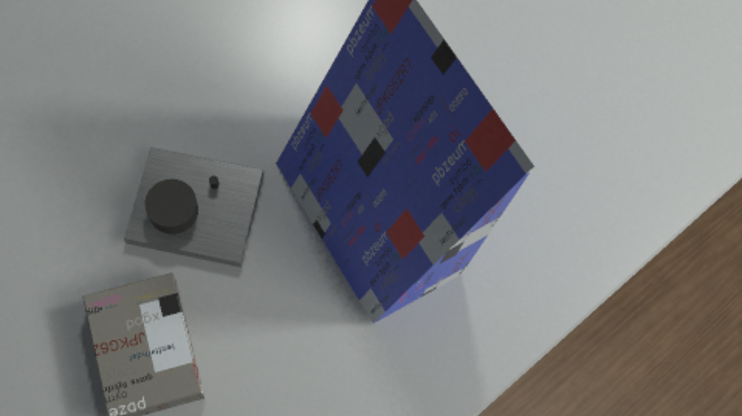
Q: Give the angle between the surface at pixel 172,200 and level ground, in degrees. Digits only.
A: 0
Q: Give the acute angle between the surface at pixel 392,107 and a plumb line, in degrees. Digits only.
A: 21
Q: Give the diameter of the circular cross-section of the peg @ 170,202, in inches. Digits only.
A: 1.2
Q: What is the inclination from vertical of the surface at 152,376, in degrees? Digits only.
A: 90
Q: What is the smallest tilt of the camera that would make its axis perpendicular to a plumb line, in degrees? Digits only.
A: 68
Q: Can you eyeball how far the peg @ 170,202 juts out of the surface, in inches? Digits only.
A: 0.5
